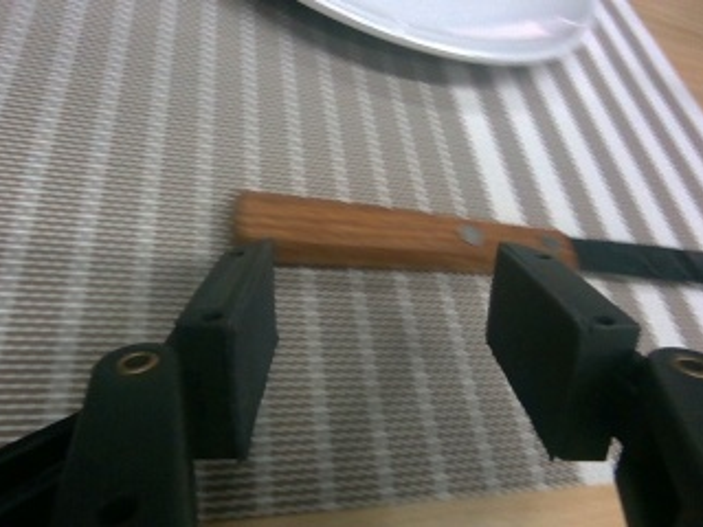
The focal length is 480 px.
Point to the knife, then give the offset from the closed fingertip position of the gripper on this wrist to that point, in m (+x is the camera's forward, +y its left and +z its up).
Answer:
(370, 233), offset (0.009, 0.002, 0.015)

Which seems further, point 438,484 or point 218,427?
point 438,484

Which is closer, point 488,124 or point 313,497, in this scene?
point 313,497

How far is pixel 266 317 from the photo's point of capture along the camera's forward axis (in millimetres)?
85

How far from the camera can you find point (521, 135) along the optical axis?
0.180 m

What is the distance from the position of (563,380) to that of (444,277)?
0.060 meters

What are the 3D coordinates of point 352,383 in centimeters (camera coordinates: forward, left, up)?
(10.8, 0.0, -2.7)

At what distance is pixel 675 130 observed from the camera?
22.2 cm

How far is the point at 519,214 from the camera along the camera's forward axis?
0.156 m

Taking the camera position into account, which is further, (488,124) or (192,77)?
(488,124)

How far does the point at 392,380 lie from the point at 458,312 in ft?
0.094

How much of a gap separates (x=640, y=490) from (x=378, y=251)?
7.3cm

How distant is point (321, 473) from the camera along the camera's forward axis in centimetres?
9.6

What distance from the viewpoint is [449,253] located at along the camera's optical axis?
129 mm

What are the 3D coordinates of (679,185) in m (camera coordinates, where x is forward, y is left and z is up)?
(0.198, -0.135, 0.032)

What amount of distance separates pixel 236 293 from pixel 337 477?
4.8cm

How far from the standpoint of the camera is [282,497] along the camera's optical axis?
92 mm

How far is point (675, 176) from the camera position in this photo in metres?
0.200
